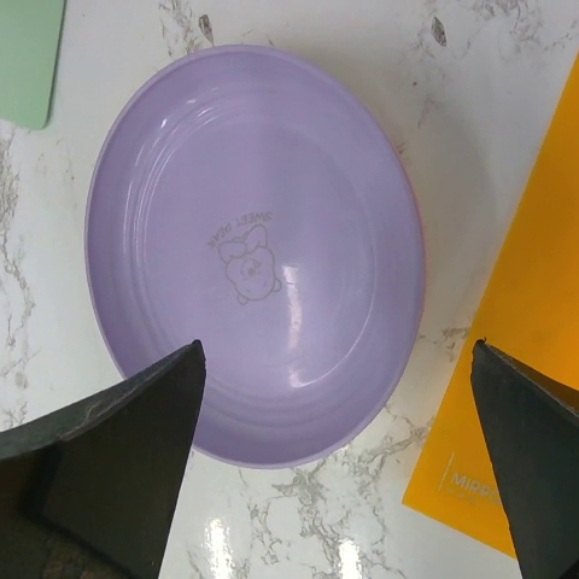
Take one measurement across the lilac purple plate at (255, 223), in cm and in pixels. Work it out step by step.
Real size ≈ 19.3 cm
Edges: (236, 45), (274, 466)
Size in pixels = √((274 - 236)² + (466 - 45)²) = 423 px
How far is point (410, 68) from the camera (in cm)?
22.6
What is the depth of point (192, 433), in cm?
13.8
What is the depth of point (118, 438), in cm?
9.3
